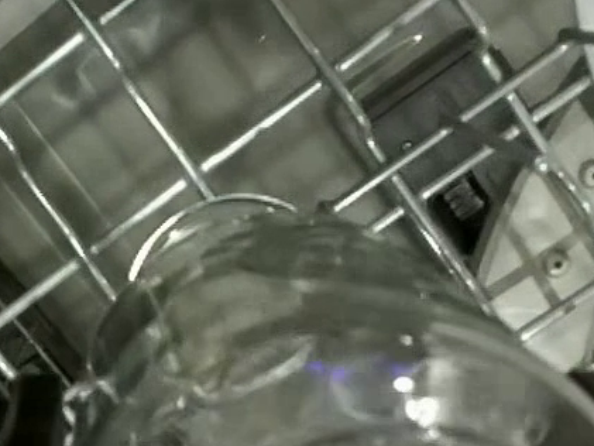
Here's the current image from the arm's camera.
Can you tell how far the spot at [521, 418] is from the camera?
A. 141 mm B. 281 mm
A. 141 mm
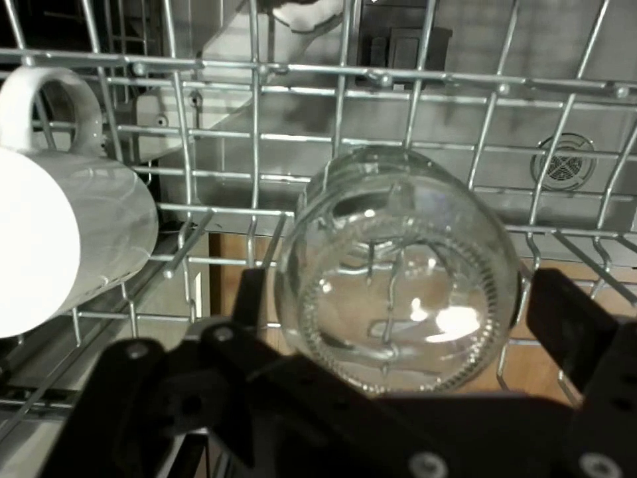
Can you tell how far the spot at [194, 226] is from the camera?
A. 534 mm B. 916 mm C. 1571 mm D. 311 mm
D. 311 mm
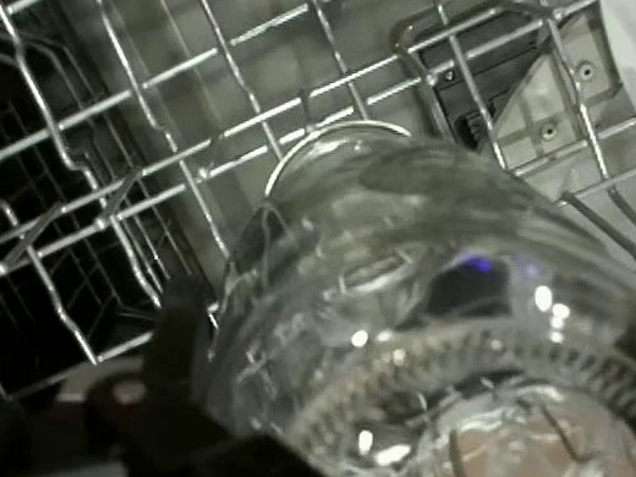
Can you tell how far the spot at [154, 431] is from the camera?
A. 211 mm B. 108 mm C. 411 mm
B. 108 mm
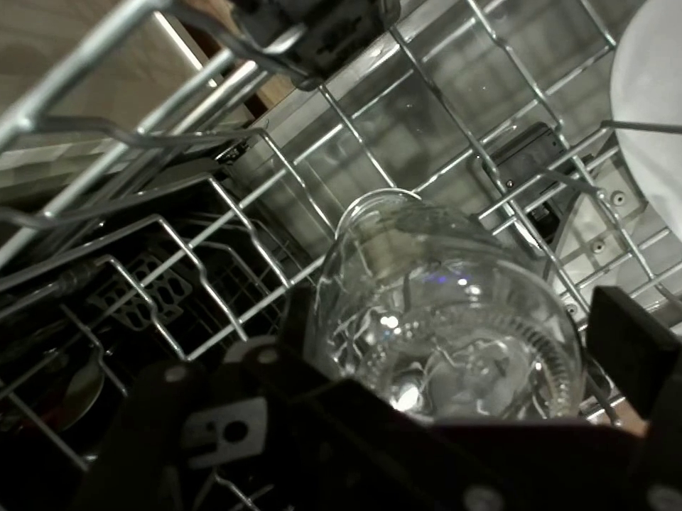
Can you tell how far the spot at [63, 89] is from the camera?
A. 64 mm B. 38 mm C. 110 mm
C. 110 mm
